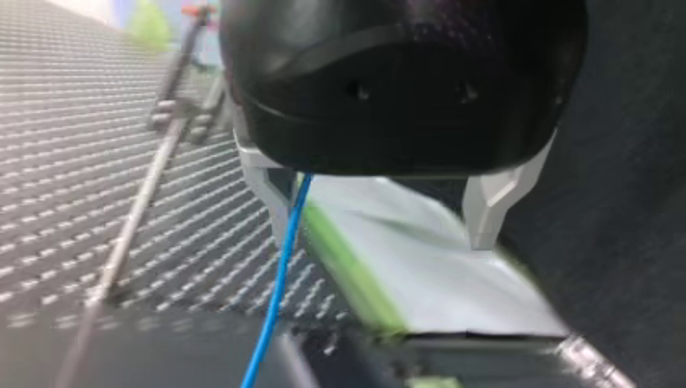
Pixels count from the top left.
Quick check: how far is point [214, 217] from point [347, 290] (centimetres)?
12.9

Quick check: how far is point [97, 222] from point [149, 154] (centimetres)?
14.3

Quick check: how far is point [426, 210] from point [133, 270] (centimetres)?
57.3

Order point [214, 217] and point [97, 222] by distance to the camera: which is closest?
point [97, 222]

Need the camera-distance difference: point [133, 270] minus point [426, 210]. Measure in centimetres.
-50.7

